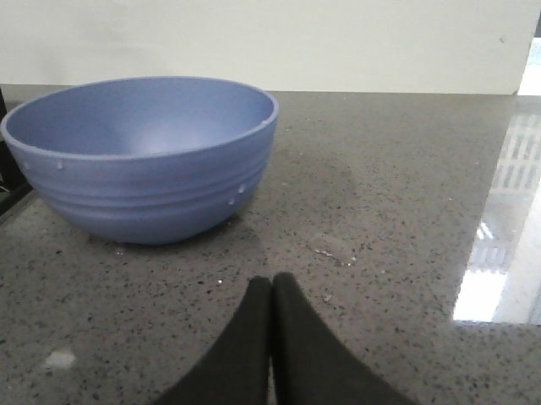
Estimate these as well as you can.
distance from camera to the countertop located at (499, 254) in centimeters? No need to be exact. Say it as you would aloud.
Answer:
Twenty-four centimetres.
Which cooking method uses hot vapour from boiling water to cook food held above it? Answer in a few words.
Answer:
Steaming
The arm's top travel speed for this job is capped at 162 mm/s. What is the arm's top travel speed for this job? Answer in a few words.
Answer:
162 mm/s
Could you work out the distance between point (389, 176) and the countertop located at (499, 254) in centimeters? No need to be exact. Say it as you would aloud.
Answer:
Eleven centimetres.
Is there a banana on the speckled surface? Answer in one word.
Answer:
No
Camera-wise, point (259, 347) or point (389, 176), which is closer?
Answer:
Point (259, 347).
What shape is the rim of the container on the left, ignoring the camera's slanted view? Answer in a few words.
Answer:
Round, like a circle.
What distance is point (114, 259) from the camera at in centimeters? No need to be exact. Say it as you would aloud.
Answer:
Twenty-three centimetres.
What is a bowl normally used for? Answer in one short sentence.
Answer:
It is used to hold, mix or serve food.
